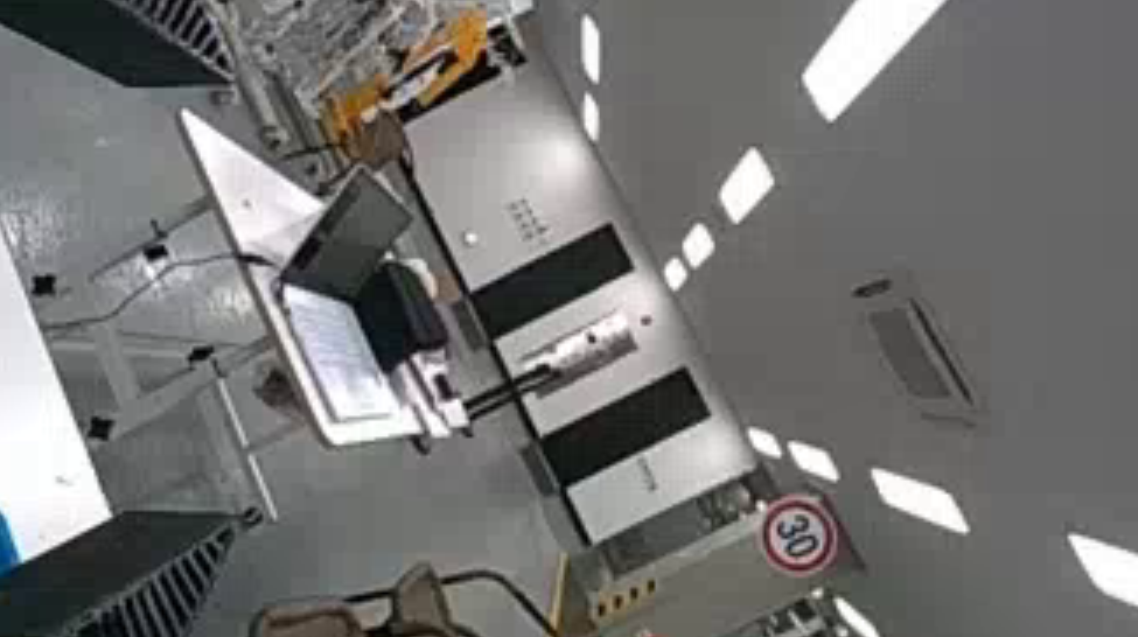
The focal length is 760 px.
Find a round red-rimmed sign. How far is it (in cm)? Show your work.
Location: (796, 533)
Edge pixels: (761, 537), (838, 537)
Size in the image = 838 - 761 = 77 px
Actual size ≈ 47.7 cm
Depth = focal length × actual size / size in the image = 760 × 47.7 / 77 = 470.8 cm
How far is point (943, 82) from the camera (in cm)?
283.3
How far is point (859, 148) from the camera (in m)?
3.693
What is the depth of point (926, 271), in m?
3.639
